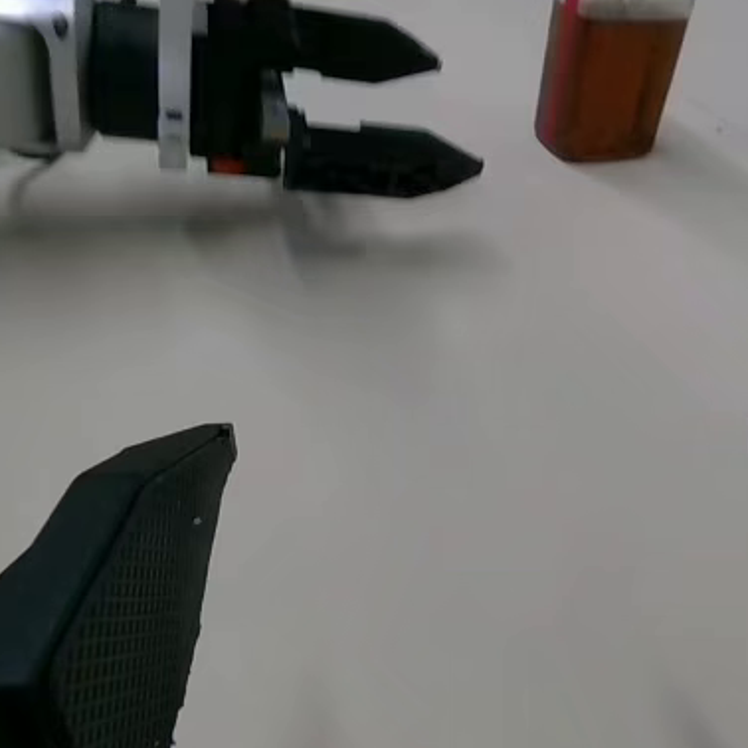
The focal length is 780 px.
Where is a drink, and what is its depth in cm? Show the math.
Position in the image: (608, 66)
Edge pixels: (598, 161), (619, 18)
Apparent size = sqrt((619 - 598)^2 + (161 - 18)^2) = 145 px
Real size: about 6.8 cm
Distance from the camera = focal length * real size / apparent size = 780 * 6.8 / 145 = 36.6 cm
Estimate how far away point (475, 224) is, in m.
0.338
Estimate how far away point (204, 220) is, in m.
0.322
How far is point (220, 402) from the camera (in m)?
0.243
